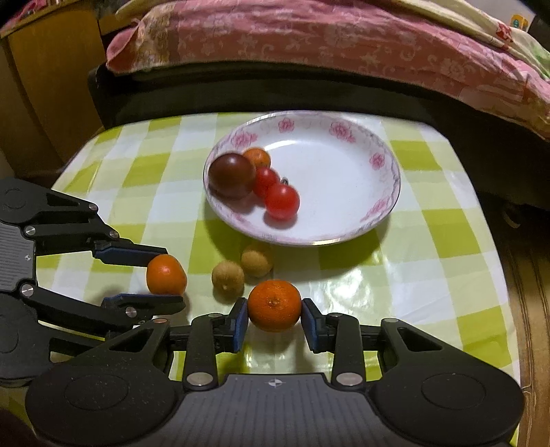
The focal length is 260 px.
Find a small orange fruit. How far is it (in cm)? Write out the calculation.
Location: (274, 301)
Endpoints: (274, 280), (274, 331)
Apparent span = 331 - 280 = 51 px
Physical span ≈ 3.0 cm
Distance from the camera = focal length · physical span / apparent span = 260 · 3.0 / 51 = 15.3 cm
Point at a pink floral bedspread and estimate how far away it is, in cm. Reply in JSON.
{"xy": [378, 39], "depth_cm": 22.8}
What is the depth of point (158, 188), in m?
0.260
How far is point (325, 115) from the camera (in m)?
0.266
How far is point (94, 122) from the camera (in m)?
0.621
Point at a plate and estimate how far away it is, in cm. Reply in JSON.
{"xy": [342, 171], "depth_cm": 24.8}
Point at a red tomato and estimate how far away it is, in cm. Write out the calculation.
Location: (281, 197)
Endpoints: (282, 183), (282, 219)
Apparent span = 219 - 183 = 36 px
Physical span ≈ 3.0 cm
Distance from the camera = focal length · physical span / apparent span = 260 · 3.0 / 36 = 21.7 cm
